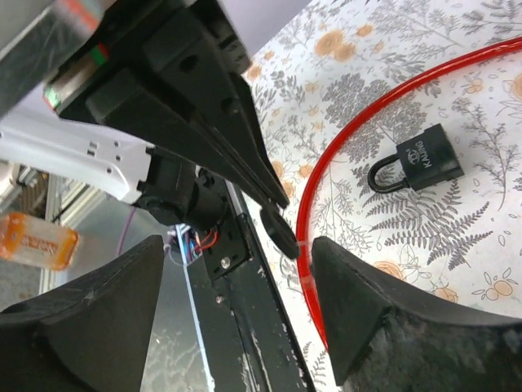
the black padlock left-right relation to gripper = Right.
